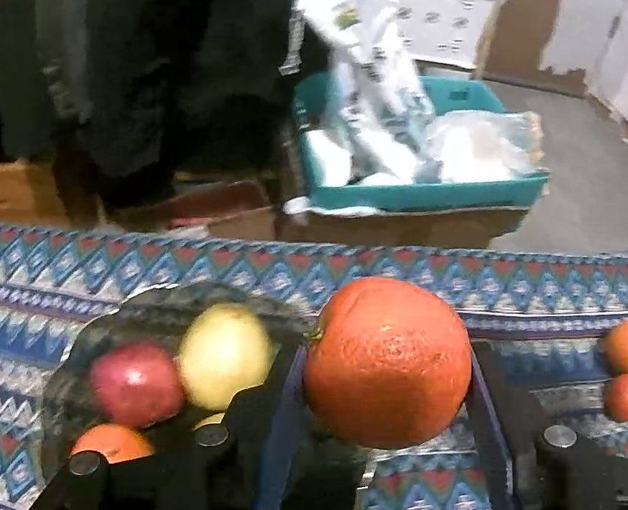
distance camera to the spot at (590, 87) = 160 centimetres
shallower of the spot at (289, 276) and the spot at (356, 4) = the spot at (289, 276)
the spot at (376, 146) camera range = 58 centimetres
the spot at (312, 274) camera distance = 41 centimetres
